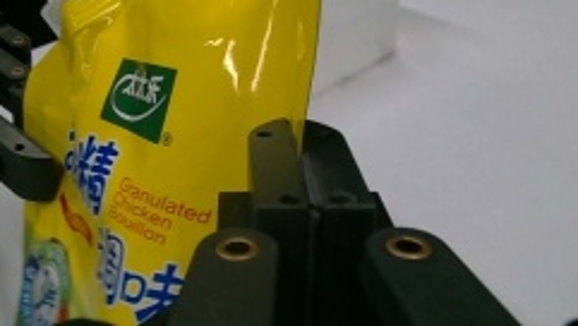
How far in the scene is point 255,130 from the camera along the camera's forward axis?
114 mm

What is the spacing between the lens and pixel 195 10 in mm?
148

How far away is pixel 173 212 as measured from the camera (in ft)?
0.441

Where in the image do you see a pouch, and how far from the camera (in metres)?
[200, 106], 0.139 metres

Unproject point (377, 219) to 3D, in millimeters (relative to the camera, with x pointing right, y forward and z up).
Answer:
(14, 86, -9)

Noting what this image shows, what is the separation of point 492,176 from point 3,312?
27.1cm

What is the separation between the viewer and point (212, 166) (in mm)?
135

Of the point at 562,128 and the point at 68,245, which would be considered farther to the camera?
the point at 562,128

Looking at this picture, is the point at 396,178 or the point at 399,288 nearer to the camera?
the point at 399,288

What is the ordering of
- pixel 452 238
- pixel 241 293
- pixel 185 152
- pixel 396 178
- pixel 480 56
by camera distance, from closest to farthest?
pixel 241 293
pixel 185 152
pixel 452 238
pixel 396 178
pixel 480 56

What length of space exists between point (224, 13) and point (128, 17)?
3.9 centimetres

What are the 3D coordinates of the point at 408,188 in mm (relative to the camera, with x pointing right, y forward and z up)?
(65, 293, -13)

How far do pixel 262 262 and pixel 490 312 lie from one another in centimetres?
2.8

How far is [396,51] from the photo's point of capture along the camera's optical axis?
0.403 metres

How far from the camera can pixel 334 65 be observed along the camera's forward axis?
365 millimetres

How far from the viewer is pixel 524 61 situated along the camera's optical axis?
368 mm

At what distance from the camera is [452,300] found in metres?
0.065

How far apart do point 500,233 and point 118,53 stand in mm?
198
